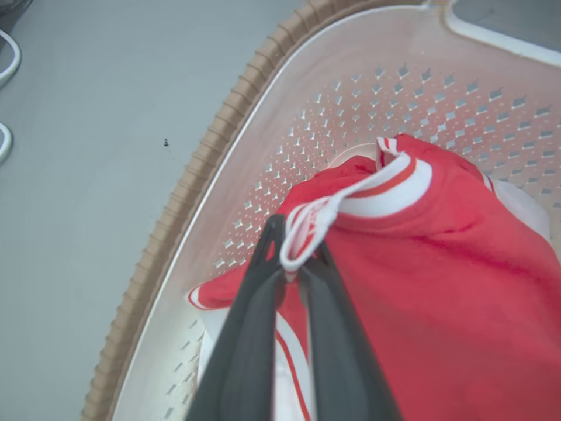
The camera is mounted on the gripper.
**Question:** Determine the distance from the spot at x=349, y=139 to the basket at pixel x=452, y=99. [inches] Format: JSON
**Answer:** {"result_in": 3.0}

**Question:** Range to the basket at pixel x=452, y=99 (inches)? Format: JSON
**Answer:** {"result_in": 6.1}

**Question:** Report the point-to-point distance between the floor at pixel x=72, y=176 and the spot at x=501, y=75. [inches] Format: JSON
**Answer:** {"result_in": 16.1}

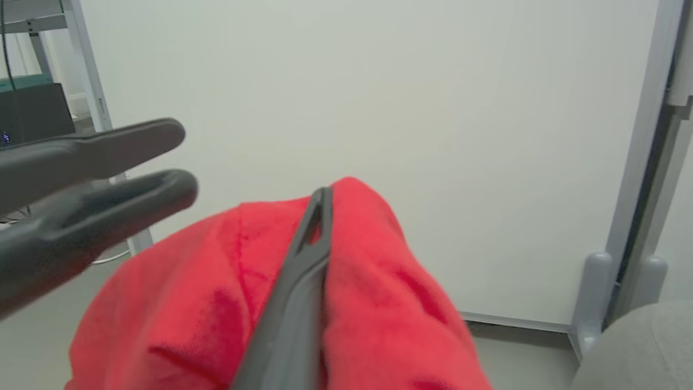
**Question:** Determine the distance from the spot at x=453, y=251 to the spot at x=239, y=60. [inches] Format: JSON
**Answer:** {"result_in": 20.4}

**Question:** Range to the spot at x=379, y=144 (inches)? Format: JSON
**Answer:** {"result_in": 24.7}

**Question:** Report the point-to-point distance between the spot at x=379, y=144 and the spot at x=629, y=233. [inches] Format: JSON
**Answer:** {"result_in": 17.2}

